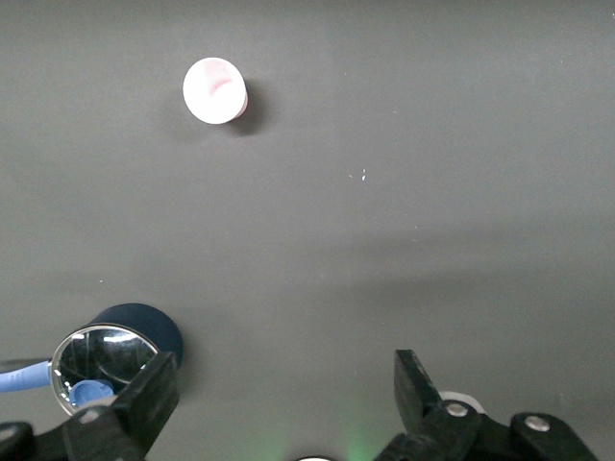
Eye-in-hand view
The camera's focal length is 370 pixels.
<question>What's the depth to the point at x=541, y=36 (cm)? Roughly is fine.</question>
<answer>It's 51cm away.</answer>
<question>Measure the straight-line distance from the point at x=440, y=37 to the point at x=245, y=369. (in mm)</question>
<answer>It's about 592mm.</answer>
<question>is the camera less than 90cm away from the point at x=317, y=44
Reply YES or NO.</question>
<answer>YES.</answer>
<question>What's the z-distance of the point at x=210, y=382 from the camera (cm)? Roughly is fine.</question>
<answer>64cm or so.</answer>
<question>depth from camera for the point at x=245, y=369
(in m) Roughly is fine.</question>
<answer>It's roughly 0.63m from the lens.</answer>
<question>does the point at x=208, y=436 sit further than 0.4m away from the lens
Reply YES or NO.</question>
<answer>YES.</answer>
